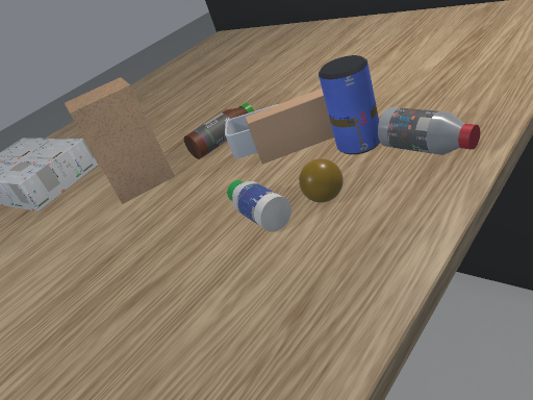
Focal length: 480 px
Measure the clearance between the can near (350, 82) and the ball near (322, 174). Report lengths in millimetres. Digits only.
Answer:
70
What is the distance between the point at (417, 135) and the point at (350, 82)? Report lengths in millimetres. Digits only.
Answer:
108
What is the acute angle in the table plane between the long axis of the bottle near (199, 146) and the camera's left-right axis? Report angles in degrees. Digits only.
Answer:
42
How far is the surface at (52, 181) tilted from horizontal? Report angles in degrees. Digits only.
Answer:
90
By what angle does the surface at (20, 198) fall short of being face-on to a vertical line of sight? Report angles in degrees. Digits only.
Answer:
90
